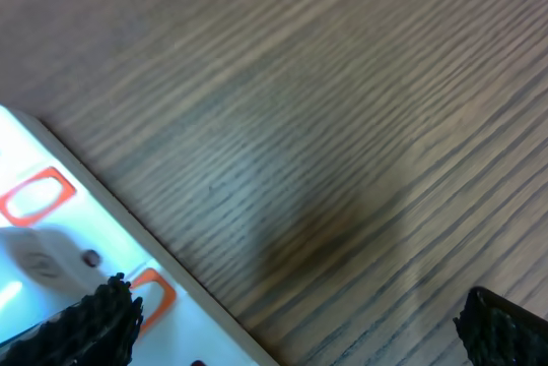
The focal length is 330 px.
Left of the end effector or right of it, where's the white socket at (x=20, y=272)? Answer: left
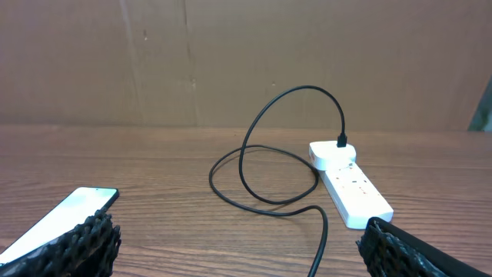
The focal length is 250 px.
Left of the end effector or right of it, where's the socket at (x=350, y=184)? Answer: right
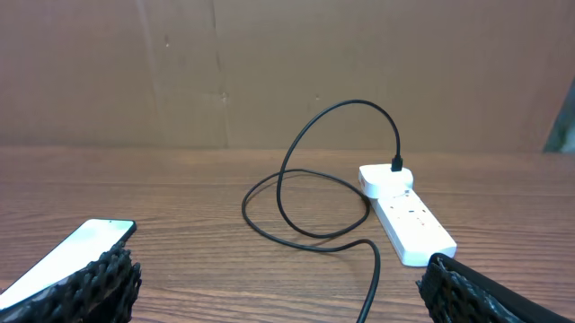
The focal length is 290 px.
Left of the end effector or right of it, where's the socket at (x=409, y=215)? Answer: right
